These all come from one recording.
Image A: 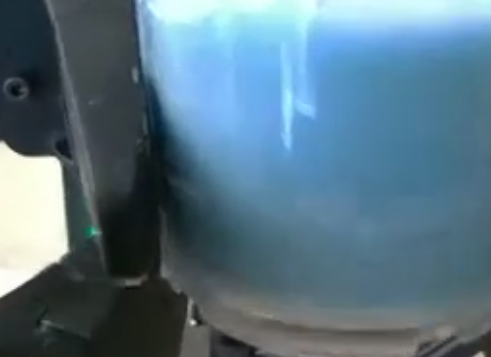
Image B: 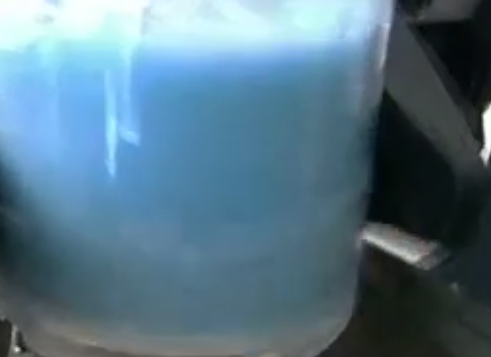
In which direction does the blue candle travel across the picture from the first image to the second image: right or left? left
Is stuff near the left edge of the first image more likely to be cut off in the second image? yes
